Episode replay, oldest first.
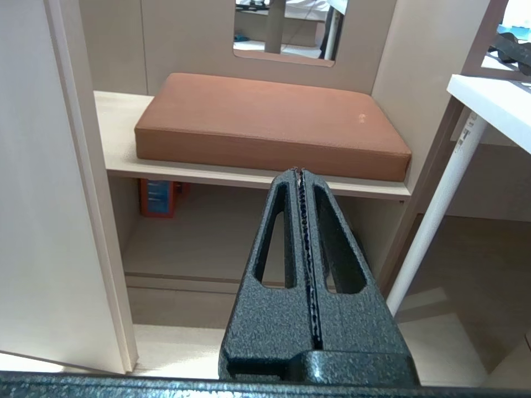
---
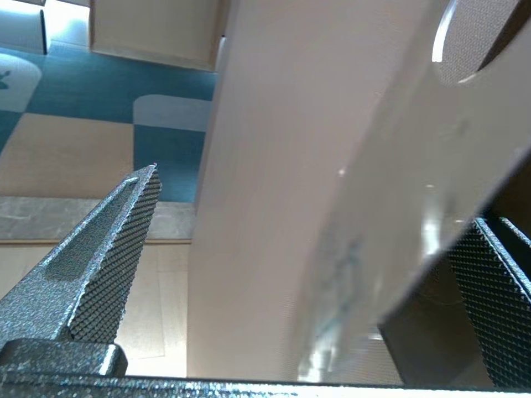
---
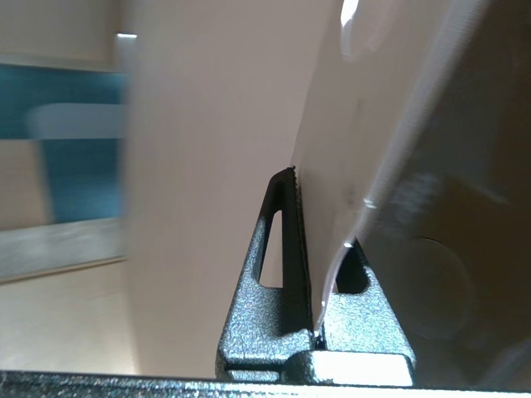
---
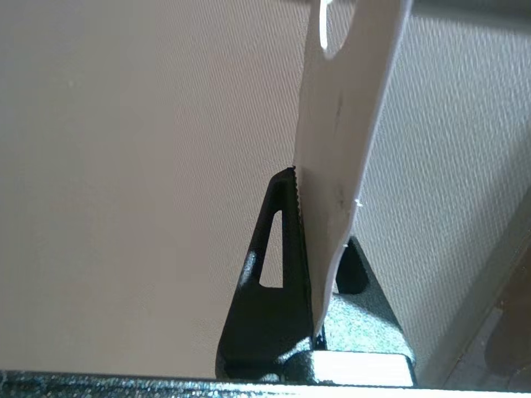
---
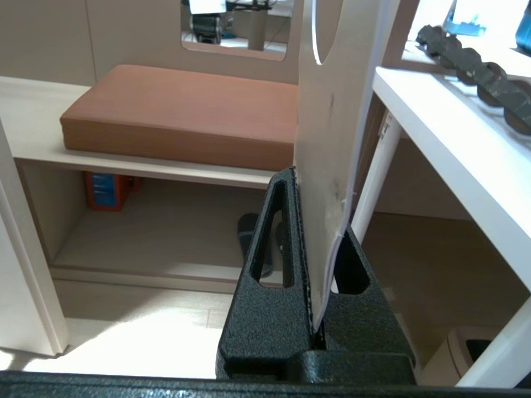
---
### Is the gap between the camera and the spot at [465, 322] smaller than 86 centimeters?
no

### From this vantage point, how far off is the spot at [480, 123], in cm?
49.9 centimeters

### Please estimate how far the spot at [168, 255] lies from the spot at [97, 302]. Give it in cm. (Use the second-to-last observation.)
8.8 centimeters

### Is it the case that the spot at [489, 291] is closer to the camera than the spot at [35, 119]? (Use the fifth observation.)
no

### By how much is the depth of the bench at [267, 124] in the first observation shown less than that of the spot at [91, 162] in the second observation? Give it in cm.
71.8 centimeters

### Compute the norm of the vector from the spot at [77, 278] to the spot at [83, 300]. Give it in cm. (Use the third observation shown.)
9.3 centimeters

